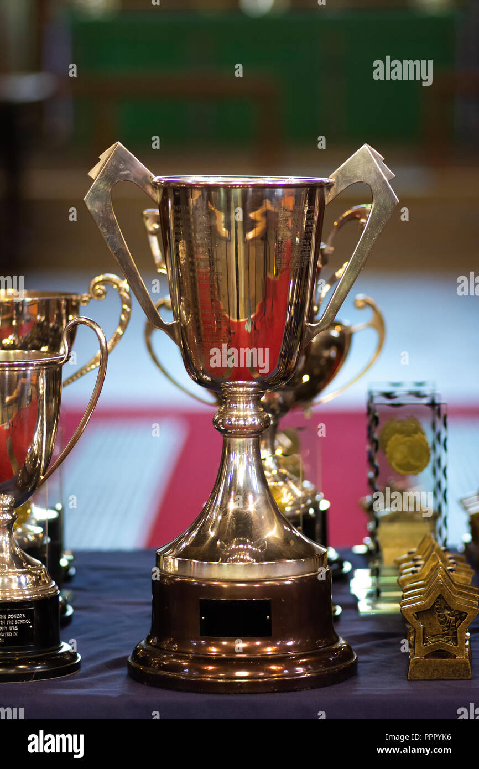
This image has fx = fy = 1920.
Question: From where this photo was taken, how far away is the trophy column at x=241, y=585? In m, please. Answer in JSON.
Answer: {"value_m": 1.36}

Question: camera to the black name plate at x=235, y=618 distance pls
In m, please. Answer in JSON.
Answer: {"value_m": 1.36}

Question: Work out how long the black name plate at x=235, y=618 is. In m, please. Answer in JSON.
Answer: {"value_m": 0.05}

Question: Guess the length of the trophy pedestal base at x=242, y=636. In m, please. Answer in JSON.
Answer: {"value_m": 0.15}

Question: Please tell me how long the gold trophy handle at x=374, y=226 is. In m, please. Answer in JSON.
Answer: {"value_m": 0.15}

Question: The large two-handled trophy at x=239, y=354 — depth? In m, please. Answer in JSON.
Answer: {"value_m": 1.39}

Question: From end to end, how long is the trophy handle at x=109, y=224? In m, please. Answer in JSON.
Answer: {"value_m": 0.15}

